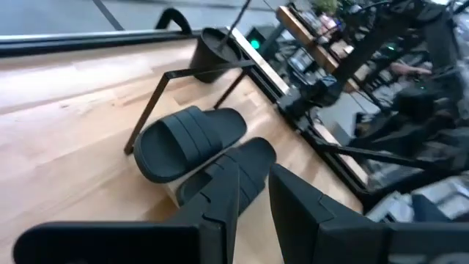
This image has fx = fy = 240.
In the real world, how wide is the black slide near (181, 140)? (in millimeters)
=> 89 millimeters
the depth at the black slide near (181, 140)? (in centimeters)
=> 35.3 centimeters
